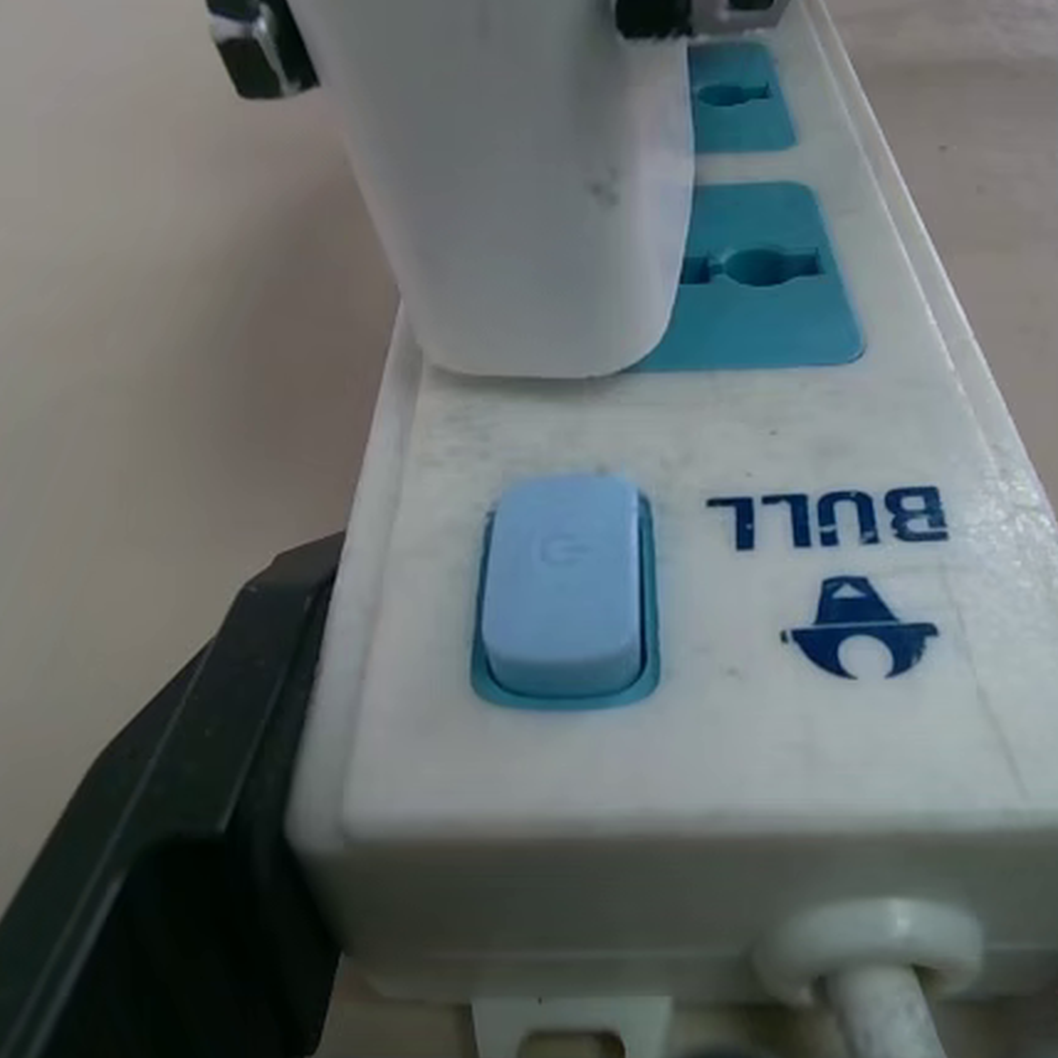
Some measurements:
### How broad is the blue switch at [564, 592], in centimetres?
1.2 cm.

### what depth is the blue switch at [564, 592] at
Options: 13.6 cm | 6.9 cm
6.9 cm

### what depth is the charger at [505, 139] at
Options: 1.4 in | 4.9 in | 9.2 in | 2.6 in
2.6 in

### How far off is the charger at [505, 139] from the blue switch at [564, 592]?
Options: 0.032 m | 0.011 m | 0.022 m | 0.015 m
0.032 m

